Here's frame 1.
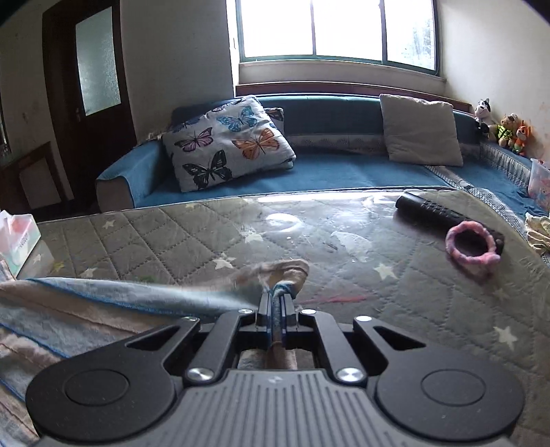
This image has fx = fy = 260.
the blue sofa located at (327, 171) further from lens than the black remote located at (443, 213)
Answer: yes
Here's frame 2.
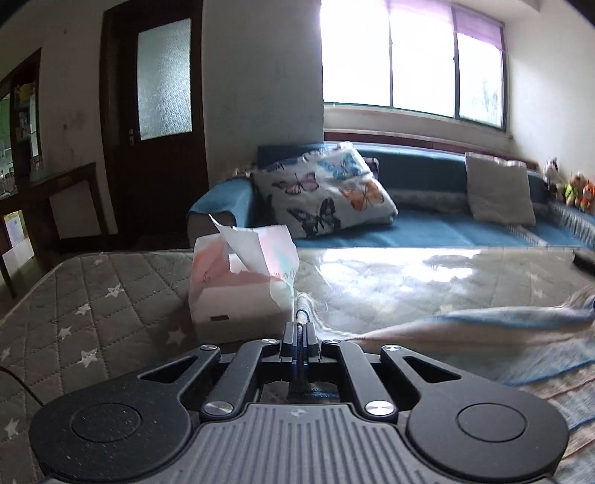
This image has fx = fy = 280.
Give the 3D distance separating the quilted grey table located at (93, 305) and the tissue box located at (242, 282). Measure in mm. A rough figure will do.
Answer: I get 223 millimetres.
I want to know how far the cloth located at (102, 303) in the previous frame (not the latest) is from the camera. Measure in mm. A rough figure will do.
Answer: Looks like 206 millimetres.
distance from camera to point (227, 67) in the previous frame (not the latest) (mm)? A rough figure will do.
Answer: Somewhere near 1395 millimetres.
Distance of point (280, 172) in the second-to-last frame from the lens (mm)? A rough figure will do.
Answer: Approximately 1278 millimetres.
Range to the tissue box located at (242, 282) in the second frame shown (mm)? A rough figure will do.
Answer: 228 millimetres or so.
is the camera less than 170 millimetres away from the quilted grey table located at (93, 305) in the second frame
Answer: no
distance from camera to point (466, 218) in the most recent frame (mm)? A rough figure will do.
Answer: Roughly 1519 millimetres from the viewpoint.
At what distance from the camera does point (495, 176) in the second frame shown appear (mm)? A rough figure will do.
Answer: Approximately 1463 millimetres.
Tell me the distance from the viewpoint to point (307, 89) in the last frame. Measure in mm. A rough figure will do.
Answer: Depth: 1498 millimetres.
